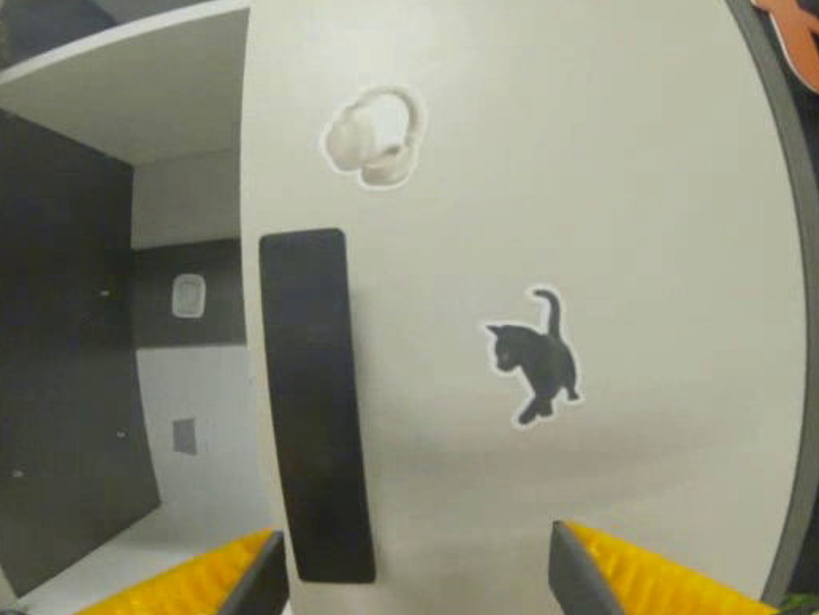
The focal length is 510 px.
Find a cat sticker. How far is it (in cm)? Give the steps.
Pixel: (531, 349)
Endpoints: (493, 366), (570, 348)
Span in the image = sqrt((570 - 493)^2 + (366 - 348)^2) = 79 px
True span ≈ 3.2 cm
Distance from the camera = focal length * true span / span in the image = 510 * 3.2 / 79 = 20.7 cm
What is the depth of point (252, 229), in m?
0.196
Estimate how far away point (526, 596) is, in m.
0.199
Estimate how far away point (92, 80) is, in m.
0.281
